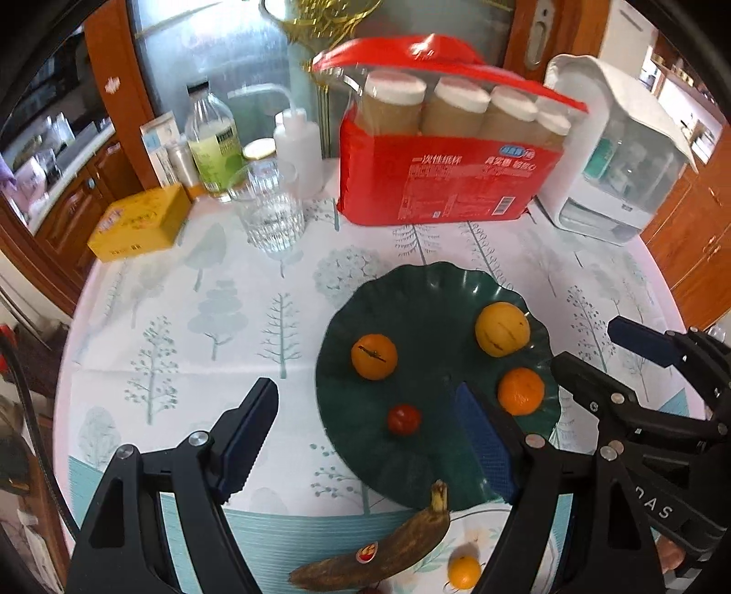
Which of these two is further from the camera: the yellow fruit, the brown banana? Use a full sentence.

Of the yellow fruit and the brown banana, the more remote from the camera is the yellow fruit.

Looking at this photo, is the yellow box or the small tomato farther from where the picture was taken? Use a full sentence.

Of the yellow box and the small tomato, the one farther from the camera is the yellow box.

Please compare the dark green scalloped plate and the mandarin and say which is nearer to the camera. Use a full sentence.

Between the dark green scalloped plate and the mandarin, the one that comes first in depth is the mandarin.

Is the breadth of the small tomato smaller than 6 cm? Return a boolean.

True

